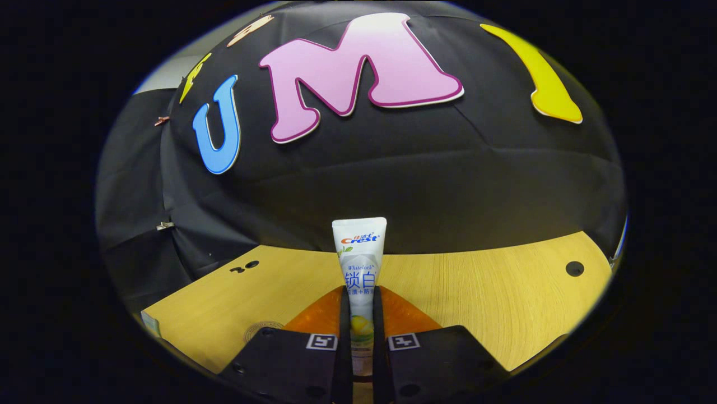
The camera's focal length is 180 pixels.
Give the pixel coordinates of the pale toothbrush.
I can't answer that: there isn't a pale toothbrush in the photo.
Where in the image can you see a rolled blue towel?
This photo doesn't show any rolled blue towel.
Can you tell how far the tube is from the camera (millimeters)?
136 millimeters.
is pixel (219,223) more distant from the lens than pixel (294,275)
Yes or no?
Yes.
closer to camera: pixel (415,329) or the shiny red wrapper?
I'd need a view that shows the shiny red wrapper, and this one doesn't.
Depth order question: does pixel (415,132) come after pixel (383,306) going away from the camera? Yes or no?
Yes.
